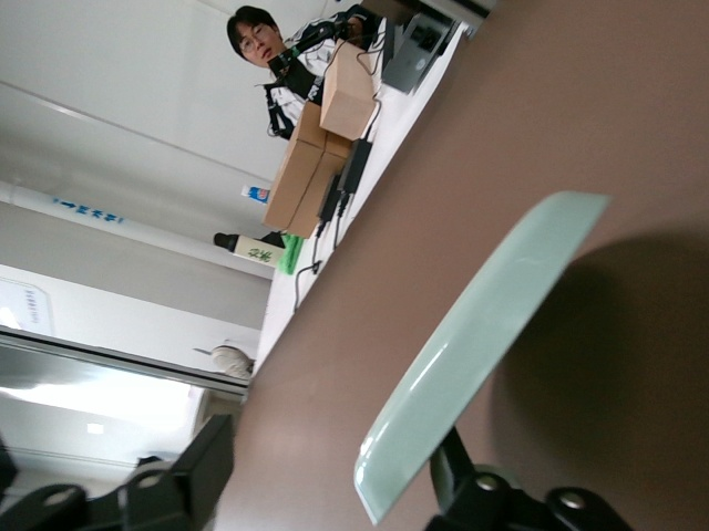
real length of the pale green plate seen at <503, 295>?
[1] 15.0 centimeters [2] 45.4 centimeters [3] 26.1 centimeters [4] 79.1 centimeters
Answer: [1] 15.0 centimeters
